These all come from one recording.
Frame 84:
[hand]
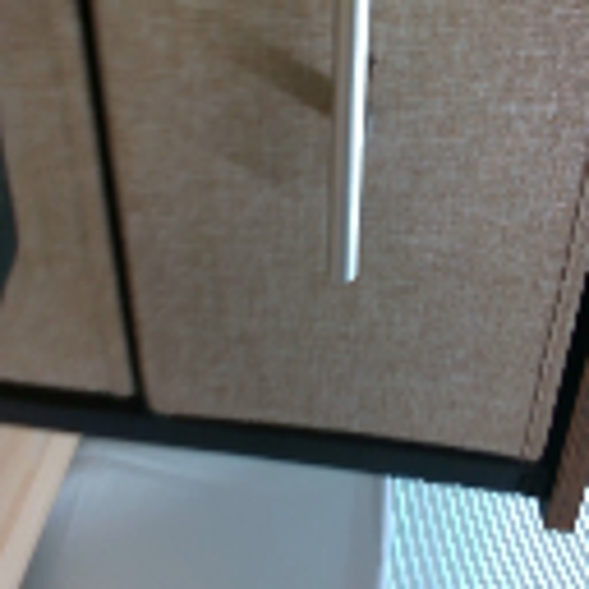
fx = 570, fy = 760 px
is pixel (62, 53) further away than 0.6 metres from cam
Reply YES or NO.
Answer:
NO.
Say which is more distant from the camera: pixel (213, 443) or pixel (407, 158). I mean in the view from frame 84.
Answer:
Pixel (213, 443).
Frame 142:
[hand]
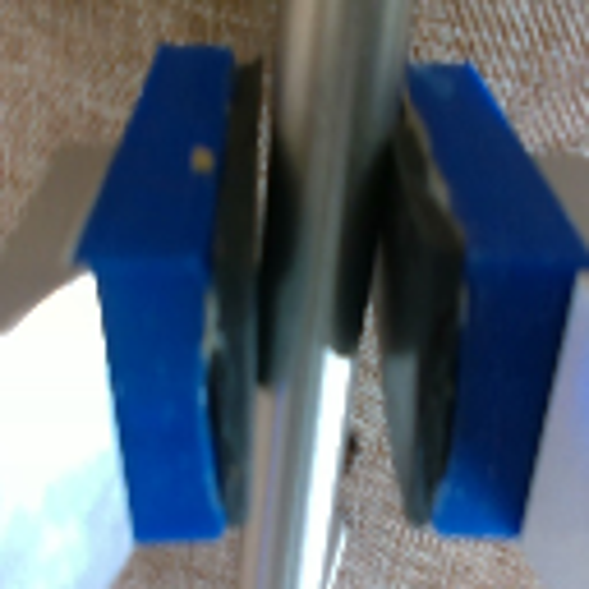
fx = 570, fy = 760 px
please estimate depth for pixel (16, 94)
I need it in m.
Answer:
About 0.172 metres.
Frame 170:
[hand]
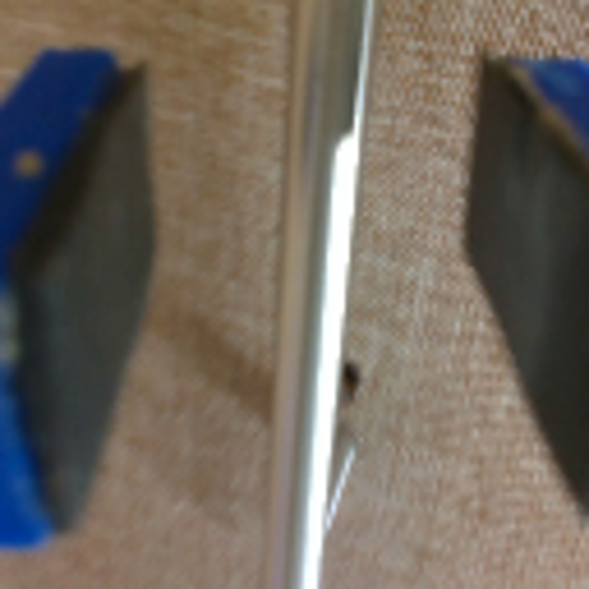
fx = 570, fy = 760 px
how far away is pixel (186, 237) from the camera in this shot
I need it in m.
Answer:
About 0.314 metres.
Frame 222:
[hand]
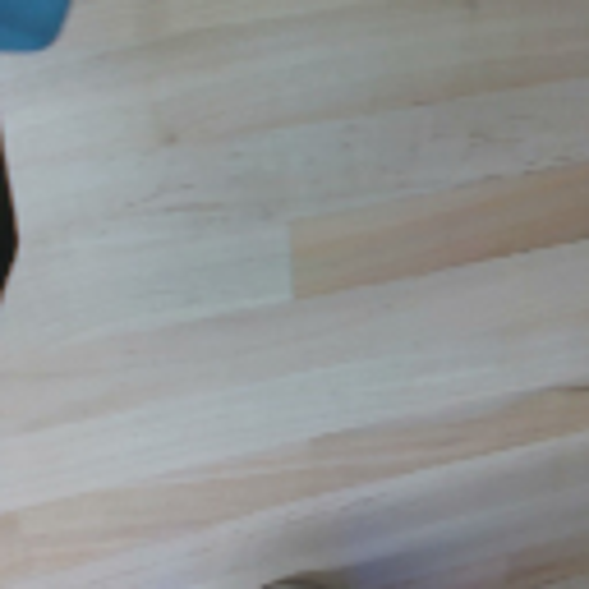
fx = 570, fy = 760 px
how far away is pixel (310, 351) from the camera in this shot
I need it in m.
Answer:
About 0.324 metres.
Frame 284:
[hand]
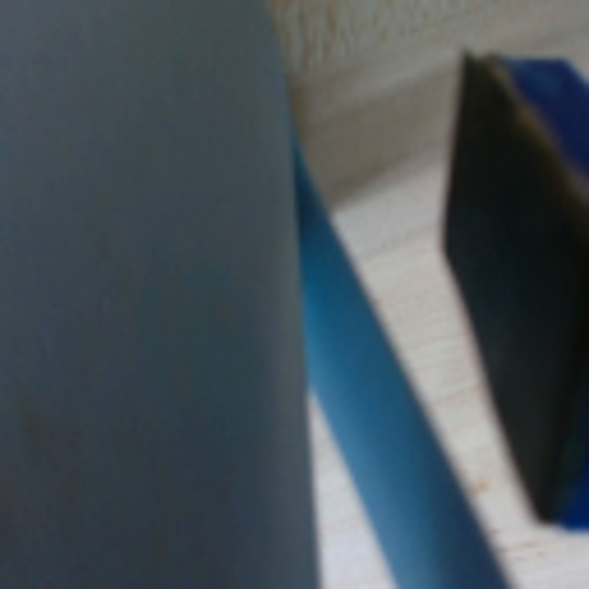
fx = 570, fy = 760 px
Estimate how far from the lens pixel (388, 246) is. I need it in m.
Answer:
About 0.130 metres.
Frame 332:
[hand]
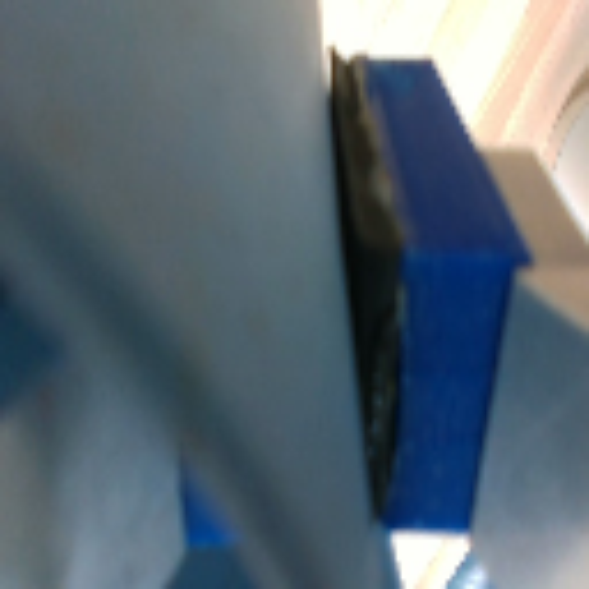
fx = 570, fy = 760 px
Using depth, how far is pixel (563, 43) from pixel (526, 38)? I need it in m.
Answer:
About 0.036 metres.
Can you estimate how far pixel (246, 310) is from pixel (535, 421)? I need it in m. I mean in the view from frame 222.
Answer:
About 0.205 metres.
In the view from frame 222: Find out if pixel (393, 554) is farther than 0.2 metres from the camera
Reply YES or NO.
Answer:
YES.
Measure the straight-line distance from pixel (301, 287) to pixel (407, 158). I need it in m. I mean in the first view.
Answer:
About 0.077 metres.
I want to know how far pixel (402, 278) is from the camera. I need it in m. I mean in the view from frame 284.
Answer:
About 0.134 metres.
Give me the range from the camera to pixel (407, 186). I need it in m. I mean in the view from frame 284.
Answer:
About 0.123 metres.
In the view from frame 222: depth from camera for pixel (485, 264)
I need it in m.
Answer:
About 0.326 metres.
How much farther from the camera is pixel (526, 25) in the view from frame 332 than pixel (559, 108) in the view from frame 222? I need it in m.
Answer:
0.210 metres.
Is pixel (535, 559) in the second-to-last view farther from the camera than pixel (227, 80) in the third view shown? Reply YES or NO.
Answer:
NO.
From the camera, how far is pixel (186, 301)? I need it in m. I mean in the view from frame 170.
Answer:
About 0.326 metres.
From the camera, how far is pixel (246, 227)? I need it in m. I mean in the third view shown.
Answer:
About 0.307 metres.
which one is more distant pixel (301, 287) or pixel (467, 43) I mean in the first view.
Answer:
Pixel (301, 287).
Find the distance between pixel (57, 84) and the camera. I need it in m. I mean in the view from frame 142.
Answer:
About 0.170 metres.
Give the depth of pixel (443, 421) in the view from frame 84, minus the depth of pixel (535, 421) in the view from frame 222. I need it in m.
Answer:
-0.067 metres.
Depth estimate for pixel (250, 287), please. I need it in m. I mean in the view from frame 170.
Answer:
About 0.316 metres.
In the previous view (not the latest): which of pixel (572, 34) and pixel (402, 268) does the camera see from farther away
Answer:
Pixel (402, 268).
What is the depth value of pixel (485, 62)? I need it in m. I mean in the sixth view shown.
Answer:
About 0.521 metres.
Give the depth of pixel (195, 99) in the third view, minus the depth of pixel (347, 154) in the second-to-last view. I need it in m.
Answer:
0.174 metres.
